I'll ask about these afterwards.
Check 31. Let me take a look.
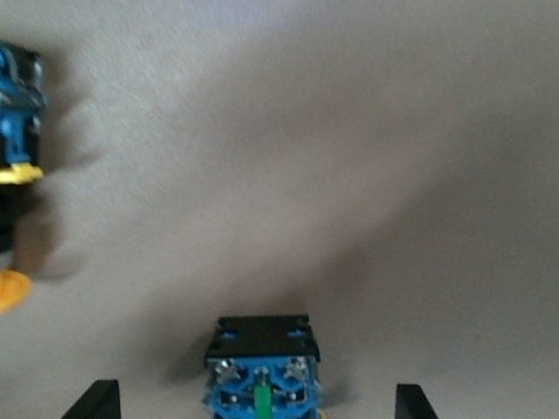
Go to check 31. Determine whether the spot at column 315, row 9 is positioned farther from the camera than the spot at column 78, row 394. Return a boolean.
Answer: False
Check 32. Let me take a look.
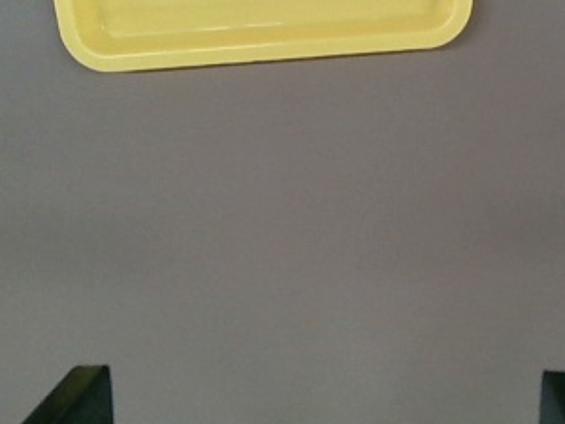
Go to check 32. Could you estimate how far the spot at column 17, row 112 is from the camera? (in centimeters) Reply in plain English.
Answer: Depth: 67.0 cm.
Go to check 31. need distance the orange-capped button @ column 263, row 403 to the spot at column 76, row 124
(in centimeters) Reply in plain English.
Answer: approx 10.5 cm
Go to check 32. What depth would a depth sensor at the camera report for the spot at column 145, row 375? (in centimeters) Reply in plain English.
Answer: Close to 75.2 cm.
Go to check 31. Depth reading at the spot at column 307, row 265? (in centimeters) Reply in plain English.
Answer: About 16.2 cm.
